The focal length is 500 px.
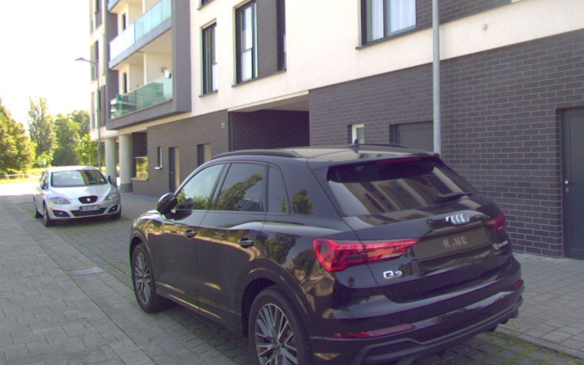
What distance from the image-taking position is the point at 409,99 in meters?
8.75

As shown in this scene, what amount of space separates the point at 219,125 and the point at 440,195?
13313 millimetres

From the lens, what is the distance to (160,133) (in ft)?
68.8

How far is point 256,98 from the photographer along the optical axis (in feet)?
44.7

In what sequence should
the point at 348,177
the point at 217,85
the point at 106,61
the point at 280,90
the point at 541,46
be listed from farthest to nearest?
1. the point at 106,61
2. the point at 217,85
3. the point at 280,90
4. the point at 541,46
5. the point at 348,177

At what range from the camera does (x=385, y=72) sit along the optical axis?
9277 millimetres

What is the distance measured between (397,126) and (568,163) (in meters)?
3.36

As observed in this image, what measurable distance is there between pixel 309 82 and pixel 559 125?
19.9 feet

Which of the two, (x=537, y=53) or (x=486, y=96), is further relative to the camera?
(x=486, y=96)

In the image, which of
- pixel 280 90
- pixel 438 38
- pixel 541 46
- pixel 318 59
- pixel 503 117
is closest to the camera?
pixel 541 46

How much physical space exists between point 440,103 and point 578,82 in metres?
2.16

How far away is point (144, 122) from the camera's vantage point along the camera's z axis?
2149 centimetres

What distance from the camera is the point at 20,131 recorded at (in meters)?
50.8

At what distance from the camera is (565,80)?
626 cm

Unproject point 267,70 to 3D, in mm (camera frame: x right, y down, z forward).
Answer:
(-621, -2865, 13145)

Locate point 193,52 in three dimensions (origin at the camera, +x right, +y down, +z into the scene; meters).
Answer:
(-3.35, -4.35, 17.43)

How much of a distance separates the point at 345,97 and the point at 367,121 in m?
0.87

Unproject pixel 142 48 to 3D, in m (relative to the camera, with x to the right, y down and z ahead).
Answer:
(-6.18, -5.47, 21.30)

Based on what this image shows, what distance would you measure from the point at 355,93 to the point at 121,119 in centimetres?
1663

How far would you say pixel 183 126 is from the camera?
61.0 feet

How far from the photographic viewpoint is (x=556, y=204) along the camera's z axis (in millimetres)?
6451

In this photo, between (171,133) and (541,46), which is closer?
(541,46)
